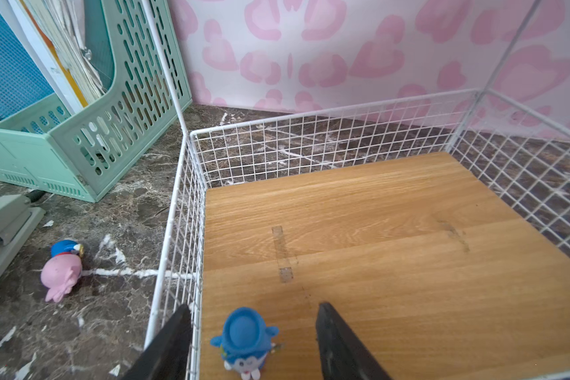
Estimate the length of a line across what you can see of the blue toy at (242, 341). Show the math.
Physical span ≈ 2.8 cm
Edge pixels: (223, 326), (265, 358)
Span in the image = √((265 - 223)² + (358 - 326)²) = 53 px
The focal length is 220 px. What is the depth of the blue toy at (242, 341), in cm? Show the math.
Distance from the camera = focal length · physical span / span in the image = 220 · 2.8 / 53 = 11.6 cm
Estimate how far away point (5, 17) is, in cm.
23.4
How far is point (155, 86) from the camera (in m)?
0.345
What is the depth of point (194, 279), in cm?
19.6
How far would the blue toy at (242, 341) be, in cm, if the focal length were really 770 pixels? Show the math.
Distance from the camera = focal length · physical span / span in the image = 770 · 2.8 / 53 = 40.7 cm
